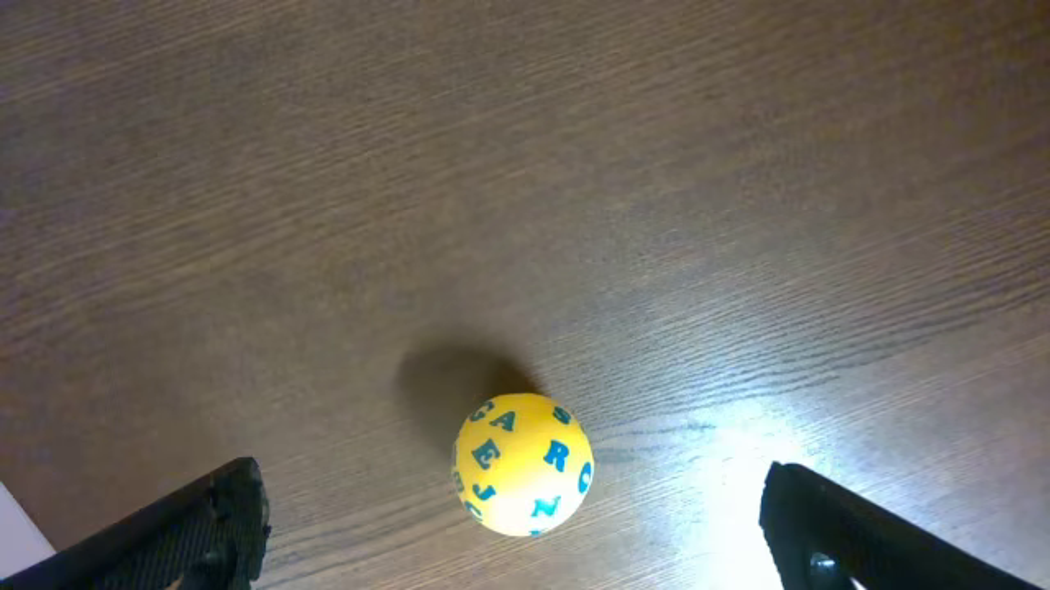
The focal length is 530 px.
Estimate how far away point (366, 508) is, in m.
0.287
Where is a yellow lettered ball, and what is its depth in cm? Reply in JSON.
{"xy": [522, 459], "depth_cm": 22.7}
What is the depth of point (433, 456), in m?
0.286
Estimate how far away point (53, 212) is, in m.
0.249
